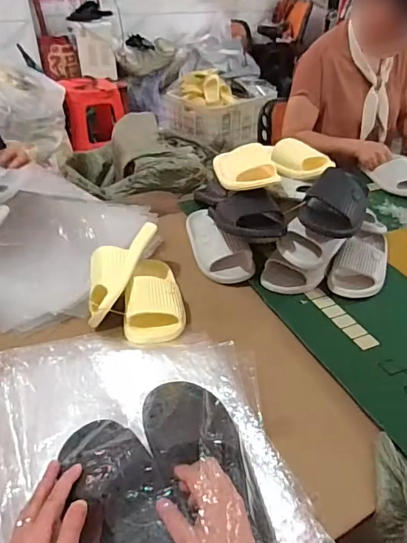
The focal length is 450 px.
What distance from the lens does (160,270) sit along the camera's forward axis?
910 mm

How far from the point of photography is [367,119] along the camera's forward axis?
142.6 cm

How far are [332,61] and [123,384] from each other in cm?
116.9

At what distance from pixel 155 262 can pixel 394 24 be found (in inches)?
41.72

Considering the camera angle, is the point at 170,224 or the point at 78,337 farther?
the point at 170,224

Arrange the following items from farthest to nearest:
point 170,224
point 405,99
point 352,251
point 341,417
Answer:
point 405,99 > point 170,224 > point 352,251 > point 341,417

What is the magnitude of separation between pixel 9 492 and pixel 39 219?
585 mm

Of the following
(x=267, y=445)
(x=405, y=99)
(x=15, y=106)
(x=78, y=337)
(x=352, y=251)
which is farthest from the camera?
(x=15, y=106)

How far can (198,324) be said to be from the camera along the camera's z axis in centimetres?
81.6

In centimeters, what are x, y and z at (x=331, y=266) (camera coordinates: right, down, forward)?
(26.7, -0.9, 91.4)

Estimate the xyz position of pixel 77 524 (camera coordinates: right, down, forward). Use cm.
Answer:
(-12.6, 25.7, 45.7)

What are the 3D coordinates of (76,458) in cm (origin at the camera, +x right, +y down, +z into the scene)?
(-14.5, 21.7, 52.6)

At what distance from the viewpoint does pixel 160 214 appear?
1122 millimetres

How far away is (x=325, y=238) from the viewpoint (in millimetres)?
825

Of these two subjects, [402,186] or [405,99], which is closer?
[402,186]

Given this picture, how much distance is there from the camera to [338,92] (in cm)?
139.2

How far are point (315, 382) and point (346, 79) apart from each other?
1.064 metres

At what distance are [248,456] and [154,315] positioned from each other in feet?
0.979

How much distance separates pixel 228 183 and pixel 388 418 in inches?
21.39

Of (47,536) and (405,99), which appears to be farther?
(405,99)

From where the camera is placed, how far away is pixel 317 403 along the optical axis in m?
0.667

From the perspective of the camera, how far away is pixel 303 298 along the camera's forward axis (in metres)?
0.866

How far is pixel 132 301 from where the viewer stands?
0.780m
